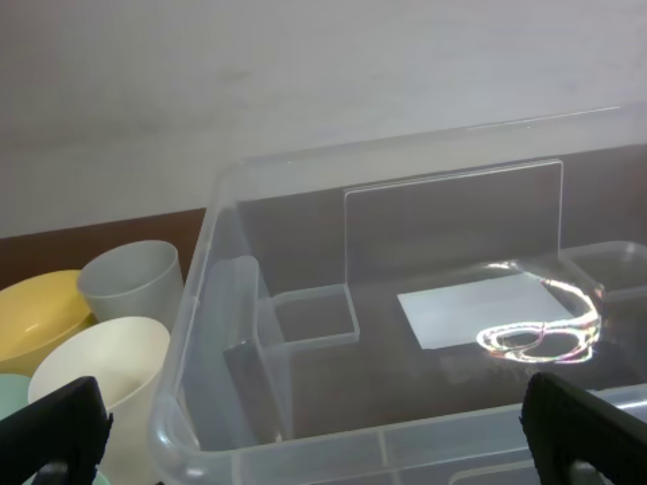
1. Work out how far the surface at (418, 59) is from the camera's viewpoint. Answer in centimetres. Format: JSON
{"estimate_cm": 55.9}
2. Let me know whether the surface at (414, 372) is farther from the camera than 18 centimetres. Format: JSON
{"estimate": true}
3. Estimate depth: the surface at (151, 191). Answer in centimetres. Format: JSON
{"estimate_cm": 60.9}
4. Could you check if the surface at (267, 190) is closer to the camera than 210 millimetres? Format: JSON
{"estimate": false}
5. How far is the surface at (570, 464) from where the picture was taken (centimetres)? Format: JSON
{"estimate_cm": 8.2}
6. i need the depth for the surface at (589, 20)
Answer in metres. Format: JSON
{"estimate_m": 0.556}
